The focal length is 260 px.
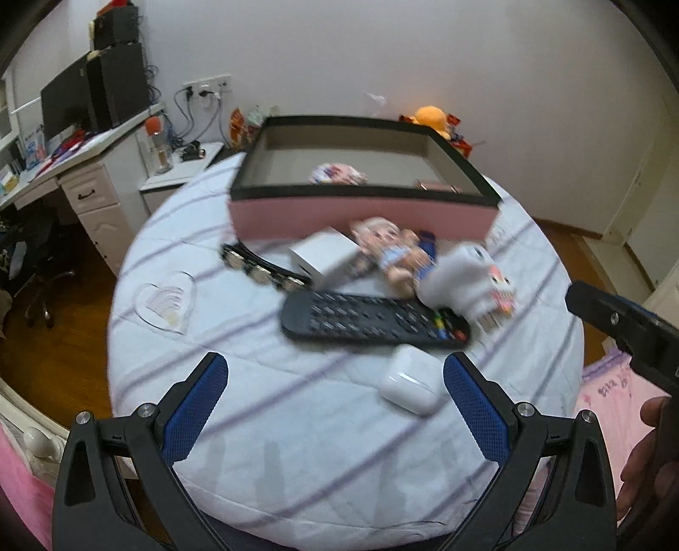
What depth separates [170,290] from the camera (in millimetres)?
200

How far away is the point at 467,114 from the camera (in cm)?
100.9

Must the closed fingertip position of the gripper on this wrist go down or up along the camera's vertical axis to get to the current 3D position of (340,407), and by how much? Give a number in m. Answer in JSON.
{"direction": "down", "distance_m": 0.047}

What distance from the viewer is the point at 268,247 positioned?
9.47 inches

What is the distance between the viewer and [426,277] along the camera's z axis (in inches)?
7.68

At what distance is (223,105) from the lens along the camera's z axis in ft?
3.080

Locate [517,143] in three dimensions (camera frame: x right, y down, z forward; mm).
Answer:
(1090, -804, 1102)

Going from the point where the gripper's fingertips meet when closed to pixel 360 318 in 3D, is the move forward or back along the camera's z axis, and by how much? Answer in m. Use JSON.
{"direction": "forward", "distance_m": 0.056}

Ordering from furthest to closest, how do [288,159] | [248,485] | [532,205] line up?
[532,205] > [288,159] > [248,485]

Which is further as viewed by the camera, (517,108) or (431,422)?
(517,108)

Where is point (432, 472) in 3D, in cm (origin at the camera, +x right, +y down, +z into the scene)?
(6.2, 12.2, 12.2)

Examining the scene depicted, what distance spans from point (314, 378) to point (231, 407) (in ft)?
0.195

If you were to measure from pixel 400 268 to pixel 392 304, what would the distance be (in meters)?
0.028

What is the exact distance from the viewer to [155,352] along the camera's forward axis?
0.163 meters

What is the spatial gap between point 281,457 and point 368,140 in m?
0.439

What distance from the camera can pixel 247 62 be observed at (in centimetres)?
80.1

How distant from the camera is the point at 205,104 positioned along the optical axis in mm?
914

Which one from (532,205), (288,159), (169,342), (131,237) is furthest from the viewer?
(532,205)

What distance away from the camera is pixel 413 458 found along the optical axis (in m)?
0.130

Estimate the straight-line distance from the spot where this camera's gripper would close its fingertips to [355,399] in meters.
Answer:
0.053

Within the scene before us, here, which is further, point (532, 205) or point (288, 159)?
point (532, 205)

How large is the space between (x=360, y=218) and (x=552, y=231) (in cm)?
231.3

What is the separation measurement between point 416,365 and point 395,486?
3.28 inches

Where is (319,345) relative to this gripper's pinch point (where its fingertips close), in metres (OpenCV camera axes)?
(-0.009, 0.012, 0.050)

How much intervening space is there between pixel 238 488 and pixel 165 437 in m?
0.100

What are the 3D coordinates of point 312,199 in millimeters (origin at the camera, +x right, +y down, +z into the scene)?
(-18, -70, 223)

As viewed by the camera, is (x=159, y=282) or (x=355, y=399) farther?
(x=159, y=282)
